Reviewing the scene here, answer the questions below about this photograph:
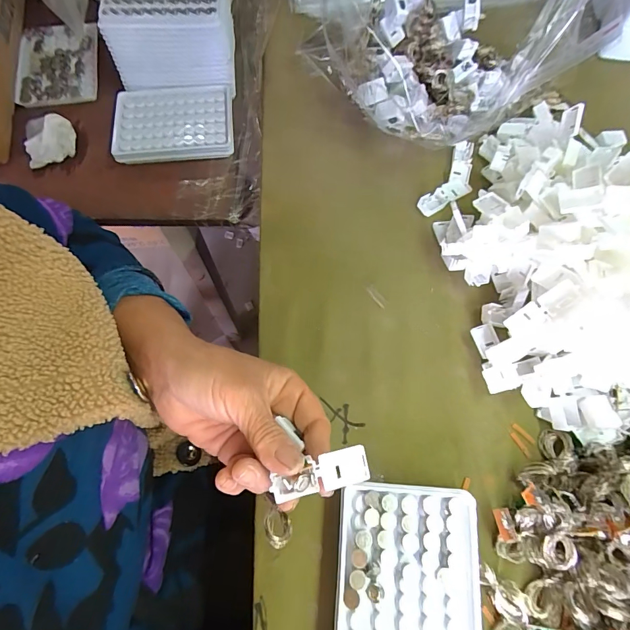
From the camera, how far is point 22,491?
212mm

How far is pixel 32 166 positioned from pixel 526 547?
58.1 centimetres

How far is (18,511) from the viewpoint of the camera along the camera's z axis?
0.21 m

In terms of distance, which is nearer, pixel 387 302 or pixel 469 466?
pixel 469 466

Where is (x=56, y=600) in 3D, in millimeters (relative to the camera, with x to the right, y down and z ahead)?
(-144, 159, 210)

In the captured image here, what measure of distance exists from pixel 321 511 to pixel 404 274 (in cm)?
21.2

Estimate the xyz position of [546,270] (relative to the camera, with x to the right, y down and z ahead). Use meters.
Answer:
(0.181, -0.035, 0.295)

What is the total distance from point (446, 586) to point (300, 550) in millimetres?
102

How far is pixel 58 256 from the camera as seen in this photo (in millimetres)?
239

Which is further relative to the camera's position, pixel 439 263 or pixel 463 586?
pixel 439 263

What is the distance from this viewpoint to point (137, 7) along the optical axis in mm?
392

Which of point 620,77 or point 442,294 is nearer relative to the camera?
point 442,294

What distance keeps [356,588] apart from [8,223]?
0.30 m

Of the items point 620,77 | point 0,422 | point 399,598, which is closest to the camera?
point 0,422

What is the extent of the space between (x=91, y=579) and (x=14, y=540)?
0.05 meters

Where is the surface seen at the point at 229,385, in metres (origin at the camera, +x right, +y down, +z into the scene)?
(-0.051, 0.042, 0.225)

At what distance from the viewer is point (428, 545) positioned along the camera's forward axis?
0.26 meters

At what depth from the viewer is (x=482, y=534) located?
11.12 inches

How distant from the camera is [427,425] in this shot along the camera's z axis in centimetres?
30.8

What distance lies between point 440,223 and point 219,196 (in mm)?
235

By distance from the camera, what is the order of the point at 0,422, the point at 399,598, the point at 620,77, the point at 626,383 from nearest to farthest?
the point at 0,422
the point at 399,598
the point at 626,383
the point at 620,77

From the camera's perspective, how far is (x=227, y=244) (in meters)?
1.21

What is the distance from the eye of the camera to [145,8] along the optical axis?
395 mm
